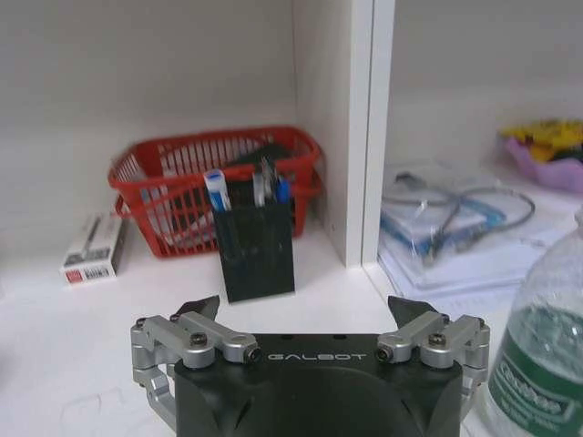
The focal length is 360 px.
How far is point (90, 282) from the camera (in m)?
0.417
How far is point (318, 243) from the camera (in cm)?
45.9
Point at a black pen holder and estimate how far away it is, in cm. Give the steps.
Position in the image: (253, 250)
Opposite edges: (220, 256), (291, 244)
Size in pixels = √((291 - 220)² + (256 - 244)²) = 72 px
Actual size ≈ 6.9 cm
Depth = focal length × actual size / size in pixels = 360 × 6.9 / 72 = 34.5 cm
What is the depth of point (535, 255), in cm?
39.7
